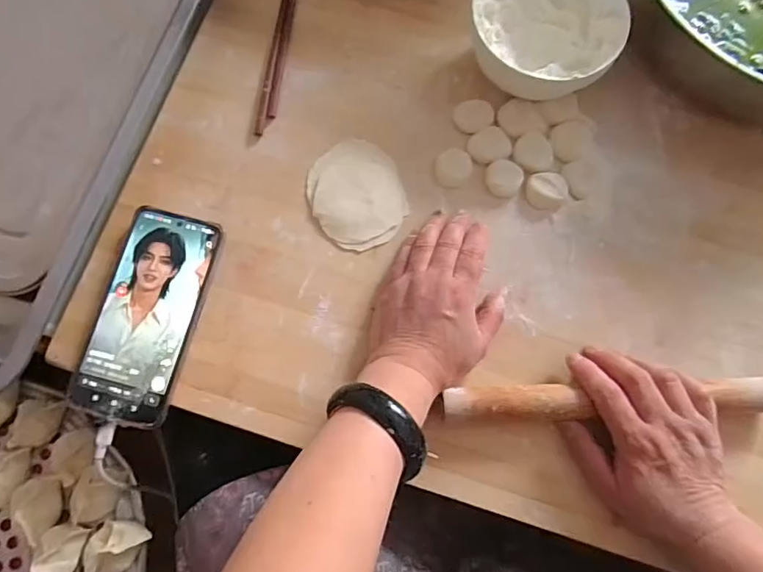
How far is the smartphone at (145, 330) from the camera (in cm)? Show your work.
Opposite edges: (179, 214), (107, 421)
Actual size across the view ≈ 17.4 cm
Apparent size = √((179 - 107)² + (421 - 214)²) = 219 px
Focal length ≈ 490 px
Depth = focal length · actual size / apparent size = 490 · 17.4 / 219 = 38.9 cm
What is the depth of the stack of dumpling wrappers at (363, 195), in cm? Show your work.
Opposite edges: (356, 139), (356, 252)
Actual size across the view ≈ 9.6 cm
Apparent size = 252 - 139 = 113 px
Depth = focal length · actual size / apparent size = 490 · 9.6 / 113 = 41.6 cm
